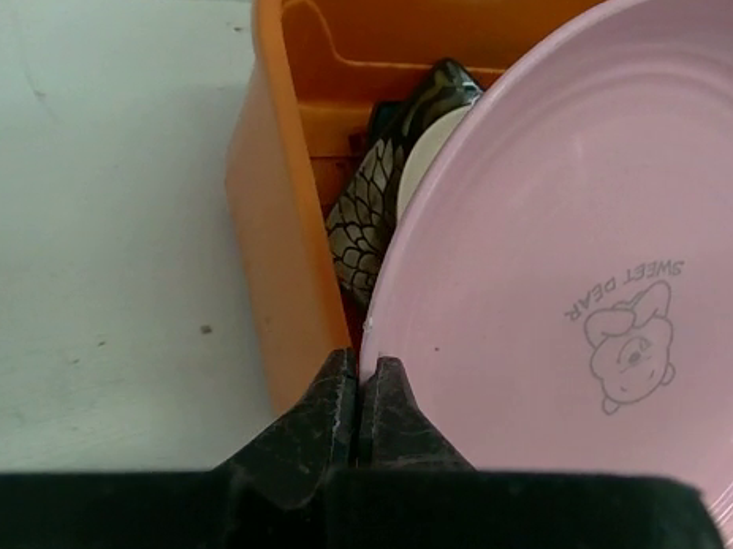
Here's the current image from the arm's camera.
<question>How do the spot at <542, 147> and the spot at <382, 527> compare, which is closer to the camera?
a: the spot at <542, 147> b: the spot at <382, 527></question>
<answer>b</answer>
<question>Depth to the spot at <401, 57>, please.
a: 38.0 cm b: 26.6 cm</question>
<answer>a</answer>
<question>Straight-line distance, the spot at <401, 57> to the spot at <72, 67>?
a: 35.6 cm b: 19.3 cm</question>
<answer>b</answer>
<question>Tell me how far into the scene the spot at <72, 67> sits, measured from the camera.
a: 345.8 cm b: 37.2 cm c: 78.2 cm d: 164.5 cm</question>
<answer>b</answer>
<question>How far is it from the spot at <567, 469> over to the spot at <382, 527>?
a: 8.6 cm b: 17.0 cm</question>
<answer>b</answer>
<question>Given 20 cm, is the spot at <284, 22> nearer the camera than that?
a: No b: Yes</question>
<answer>a</answer>
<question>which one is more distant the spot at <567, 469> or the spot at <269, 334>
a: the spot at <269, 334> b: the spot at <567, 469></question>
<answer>a</answer>
